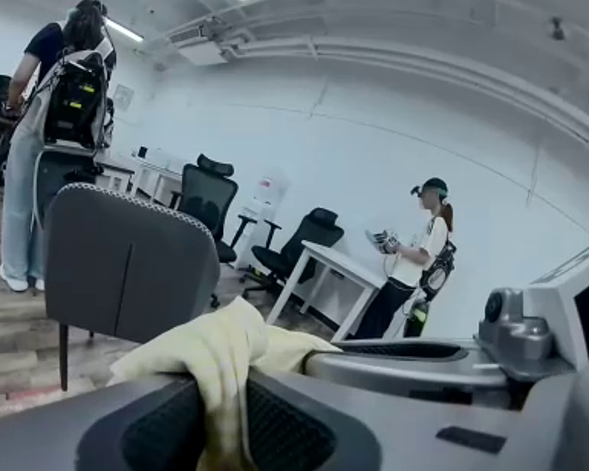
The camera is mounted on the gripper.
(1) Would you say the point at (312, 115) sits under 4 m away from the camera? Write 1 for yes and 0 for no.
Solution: 1
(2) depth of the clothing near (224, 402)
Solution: 0.08 m
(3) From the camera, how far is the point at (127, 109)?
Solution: 3.90 m
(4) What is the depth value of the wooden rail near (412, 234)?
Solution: not visible
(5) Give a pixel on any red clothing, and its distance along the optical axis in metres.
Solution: red clothing not visible
